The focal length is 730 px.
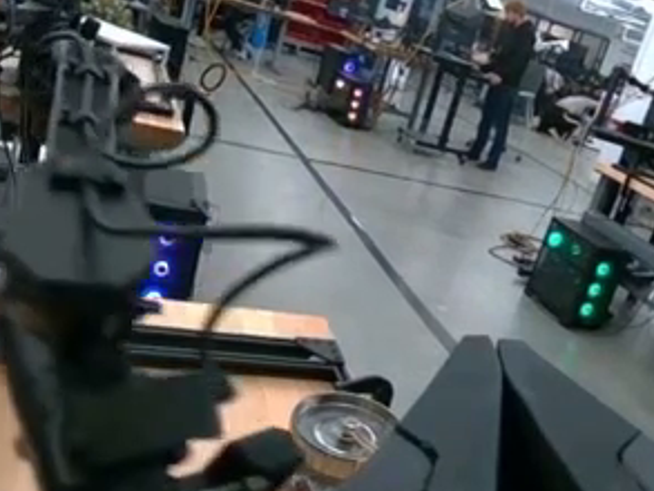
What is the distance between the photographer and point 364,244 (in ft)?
13.29

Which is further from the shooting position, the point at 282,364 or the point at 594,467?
the point at 282,364

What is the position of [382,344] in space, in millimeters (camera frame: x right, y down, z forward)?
(241, 412, 3016)

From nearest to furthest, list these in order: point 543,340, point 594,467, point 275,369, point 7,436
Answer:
point 594,467, point 7,436, point 275,369, point 543,340

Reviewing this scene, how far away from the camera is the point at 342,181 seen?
500.4 cm

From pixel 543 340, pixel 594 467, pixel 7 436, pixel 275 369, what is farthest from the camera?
pixel 543 340

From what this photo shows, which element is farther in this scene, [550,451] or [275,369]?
[275,369]

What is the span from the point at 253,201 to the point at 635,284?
7.027 feet

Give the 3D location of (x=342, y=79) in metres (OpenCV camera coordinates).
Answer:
(0.149, -1.336, 5.910)

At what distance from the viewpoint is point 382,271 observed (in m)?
3.74

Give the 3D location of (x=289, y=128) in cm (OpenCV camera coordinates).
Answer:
(-26.4, -89.9, 570.5)

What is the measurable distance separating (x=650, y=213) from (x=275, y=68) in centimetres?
348.8

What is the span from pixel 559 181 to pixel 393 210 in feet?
5.82

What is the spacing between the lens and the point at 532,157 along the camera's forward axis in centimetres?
578.6

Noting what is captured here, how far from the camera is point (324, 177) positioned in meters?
4.91

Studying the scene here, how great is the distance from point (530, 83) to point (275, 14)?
2.01m

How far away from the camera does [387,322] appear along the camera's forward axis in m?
3.20

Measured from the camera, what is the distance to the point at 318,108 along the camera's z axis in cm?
611.9

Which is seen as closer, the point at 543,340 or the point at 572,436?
the point at 572,436

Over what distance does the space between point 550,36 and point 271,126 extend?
2.28 meters

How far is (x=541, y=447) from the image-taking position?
0.243 ft

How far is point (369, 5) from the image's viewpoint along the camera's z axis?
572.4 cm

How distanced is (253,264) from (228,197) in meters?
0.80
